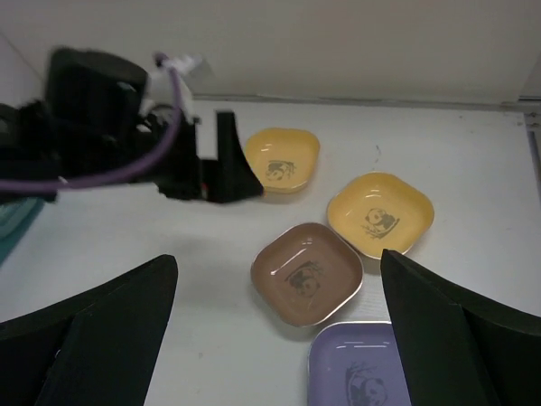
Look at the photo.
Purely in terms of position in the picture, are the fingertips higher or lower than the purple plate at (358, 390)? higher
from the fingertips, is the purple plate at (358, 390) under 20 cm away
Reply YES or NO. NO
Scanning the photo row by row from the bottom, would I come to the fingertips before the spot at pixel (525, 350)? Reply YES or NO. NO
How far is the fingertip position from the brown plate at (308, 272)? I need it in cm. approx 39.3 cm
